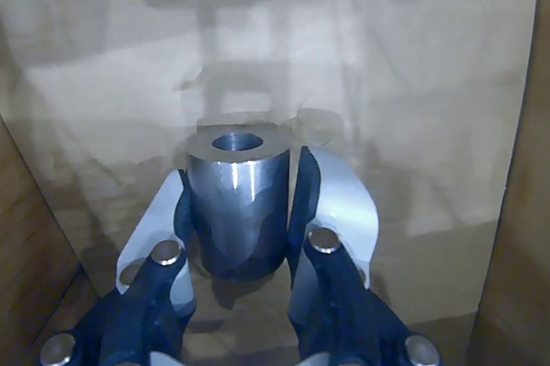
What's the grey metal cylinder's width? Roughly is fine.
33 mm.

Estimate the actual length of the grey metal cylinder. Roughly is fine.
57 mm.

